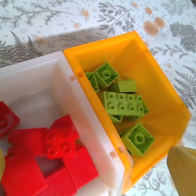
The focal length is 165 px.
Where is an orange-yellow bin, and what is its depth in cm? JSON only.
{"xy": [157, 99], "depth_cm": 23.7}
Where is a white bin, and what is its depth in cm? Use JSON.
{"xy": [73, 95], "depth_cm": 17.6}
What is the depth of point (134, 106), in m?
0.234
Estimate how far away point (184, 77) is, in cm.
35.1
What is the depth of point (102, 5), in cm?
34.9
